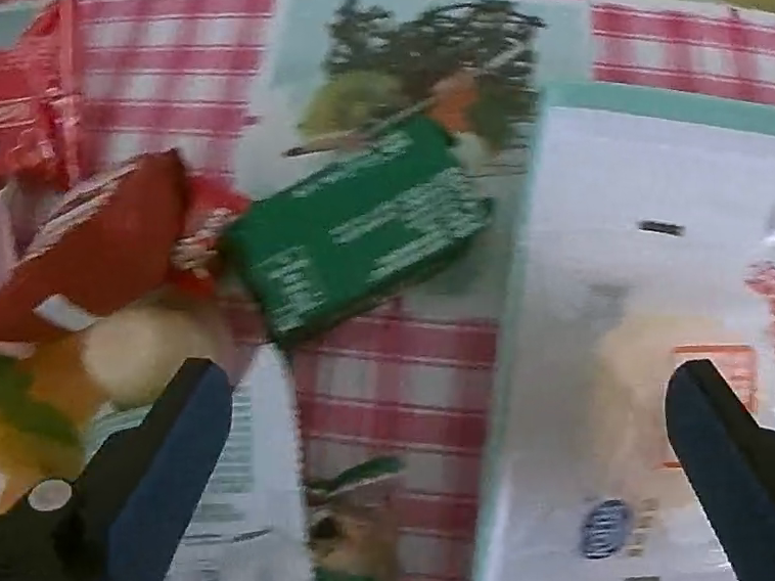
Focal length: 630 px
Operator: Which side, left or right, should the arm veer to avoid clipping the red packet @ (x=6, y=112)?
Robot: Right
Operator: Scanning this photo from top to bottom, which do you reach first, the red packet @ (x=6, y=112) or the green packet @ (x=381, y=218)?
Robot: The red packet
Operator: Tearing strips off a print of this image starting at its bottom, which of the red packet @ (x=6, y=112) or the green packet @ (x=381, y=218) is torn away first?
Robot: The green packet
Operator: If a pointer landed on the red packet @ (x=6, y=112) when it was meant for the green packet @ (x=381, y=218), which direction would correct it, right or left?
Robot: Right
